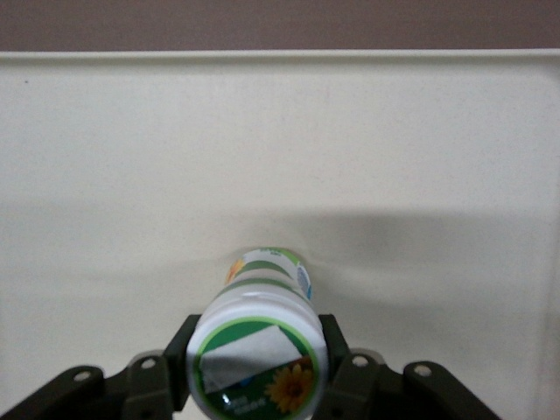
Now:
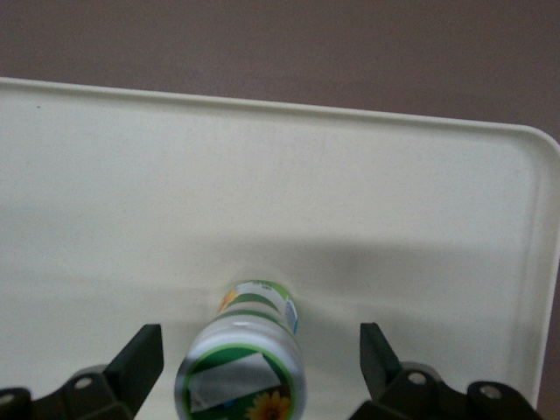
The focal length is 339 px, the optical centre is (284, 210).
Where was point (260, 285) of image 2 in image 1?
[268, 252]
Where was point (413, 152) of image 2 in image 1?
[429, 94]
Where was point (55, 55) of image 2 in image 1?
[35, 23]
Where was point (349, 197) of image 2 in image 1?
[360, 150]
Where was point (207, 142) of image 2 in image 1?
[203, 102]
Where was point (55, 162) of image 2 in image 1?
[49, 138]
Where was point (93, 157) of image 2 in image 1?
[86, 130]
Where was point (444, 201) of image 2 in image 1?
[466, 147]
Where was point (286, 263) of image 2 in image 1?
[297, 227]
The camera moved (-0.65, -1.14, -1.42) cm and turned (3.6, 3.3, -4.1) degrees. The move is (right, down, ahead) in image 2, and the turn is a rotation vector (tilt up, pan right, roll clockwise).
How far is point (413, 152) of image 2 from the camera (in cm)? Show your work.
Same point in image 1: (429, 94)
Lens distortion: small
Without the rotation = (429, 94) rotated by (-3.6, -3.3, 4.1) degrees = (411, 129)
Shift in y = 129 − 152 = -23 px
Pixels from centre = 129 − 210 = -81 px
Depth = (focal length × move down − pixels from centre × move ahead) / shift = (339 × (-1.14) − (-81) × (-1.42)) / (-23) = (-386.46 − 115.02) / (-23) = -501.48 / (-23) = 21.8 cm
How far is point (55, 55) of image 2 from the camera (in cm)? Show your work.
Same point in image 1: (35, 23)
Lens distortion: small
Without the rotation = (35, 23) rotated by (-3.6, -3.3, 4.1) degrees = (27, 25)
Shift in y = 25 − 55 = -30 px
Pixels from centre = 25 − 210 = -185 px
Depth = (focal length × move down − pixels from centre × move ahead) / shift = (339 × (-1.14) − (-185) × (-1.42)) / (-30) = (-386.46 − 262.7) / (-30) = -649.16 / (-30) = 21.6 cm
